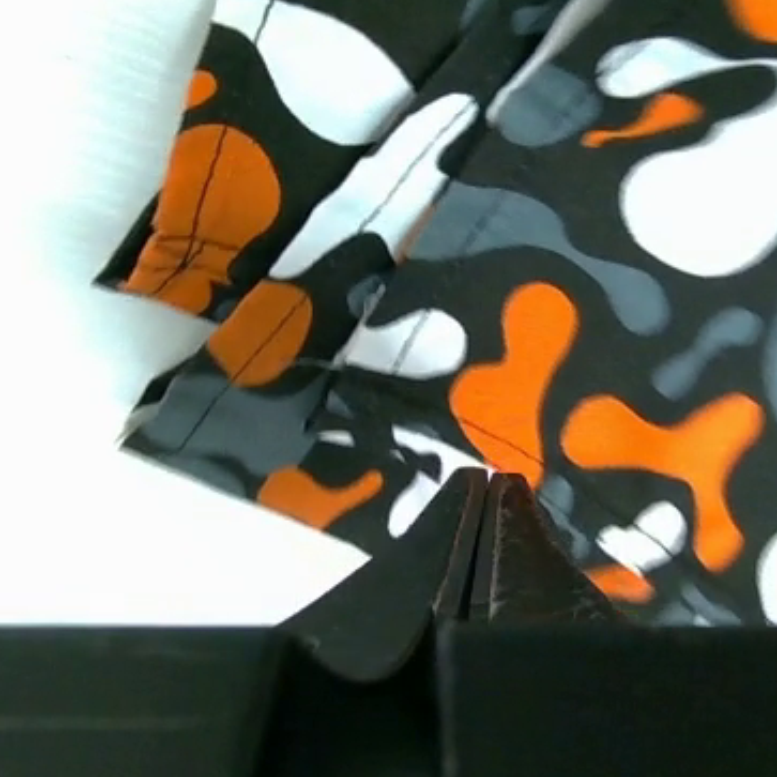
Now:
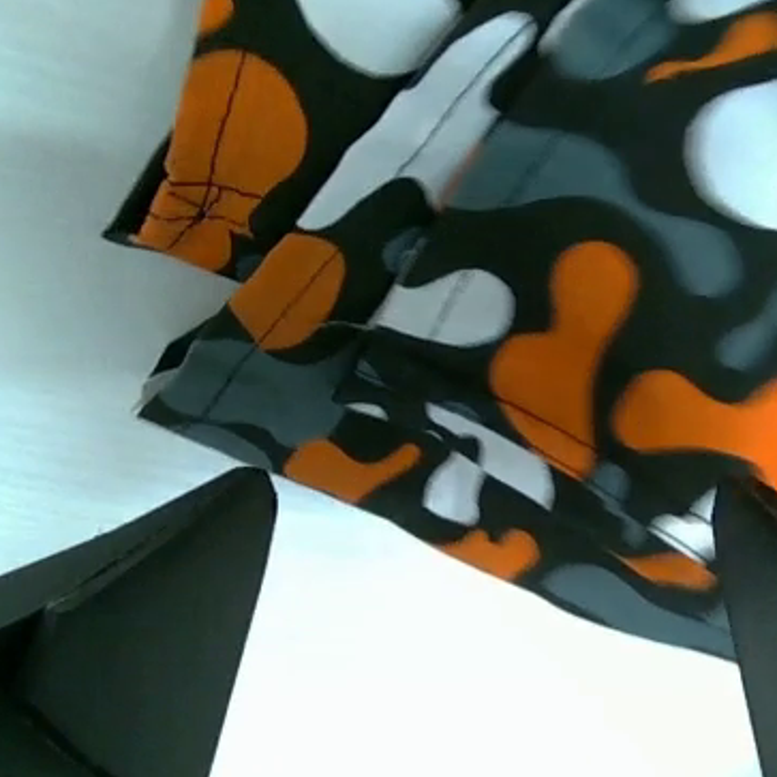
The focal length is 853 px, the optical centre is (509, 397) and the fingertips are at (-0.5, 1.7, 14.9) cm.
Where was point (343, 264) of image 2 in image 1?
[311, 308]
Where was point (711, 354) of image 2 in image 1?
[646, 383]
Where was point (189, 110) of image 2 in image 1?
[175, 174]
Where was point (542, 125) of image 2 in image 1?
[488, 185]
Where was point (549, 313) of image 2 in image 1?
[501, 347]
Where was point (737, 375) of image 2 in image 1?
[669, 402]
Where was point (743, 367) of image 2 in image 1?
[675, 395]
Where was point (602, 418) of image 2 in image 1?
[551, 439]
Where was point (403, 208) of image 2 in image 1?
[365, 258]
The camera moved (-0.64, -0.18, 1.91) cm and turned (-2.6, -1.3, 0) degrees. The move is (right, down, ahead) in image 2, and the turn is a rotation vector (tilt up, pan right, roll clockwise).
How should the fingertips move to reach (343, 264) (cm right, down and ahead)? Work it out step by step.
Same point in image 1: (311, 308)
Lens distortion: small
Without the rotation = (311, 308) rotated by (2.6, 1.3, 0) degrees = (330, 269)
Parallax in x = 330 - 343 = -13 px
Pixels from centre = 330 - 509 = -179 px
Depth = (focal length * move right - pixels from centre * move ahead) / parallax = (853 * (-0.64) - (-179) * 1.91) / (-13) = (-545.92 - (-341.89)) / (-13) = -204.03 / (-13) = 15.7 cm
Right of the camera = (x - centre x) * depth / focal length = (343 - 509) * 15.7 / 853 = -3.1 cm
Down from the camera = (y - centre y) * depth / focal length = (264 - 397) * 15.7 / 853 = -2.4 cm
Offset = (right, down, depth) - fingertips = (-3.1, -2.4, 15.7) - (-0.5, 1.7, 14.9) = (-2.6, -4.1, 0.8) cm
Is that point where the fingertips would close? no
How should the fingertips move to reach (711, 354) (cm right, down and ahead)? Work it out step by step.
Same point in image 1: (646, 383)
Lens distortion: small
Without the rotation = (646, 383) rotated by (2.6, 1.3, 0) degrees = (666, 344)
Parallax in x = 666 - 711 = -45 px
Pixels from centre = 666 - 509 = 157 px
Depth = (focal length * move right - pixels from centre * move ahead) / parallax = (853 * (-0.64) - 157 * 1.91) / (-45) = (-545.92 - 299.87) / (-45) = -845.79 / (-45) = 18.8 cm
Right of the camera = (x - centre x) * depth / focal length = (711 - 509) * 18.8 / 853 = 4.5 cm
Down from the camera = (y - centre y) * depth / focal length = (354 - 397) * 18.8 / 853 = -0.9 cm
Offset = (right, down, depth) - fingertips = (4.5, -0.9, 18.8) - (-0.5, 1.7, 14.9) = (5.0, -2.6, 3.9) cm
Is that point where the fingertips would close? no
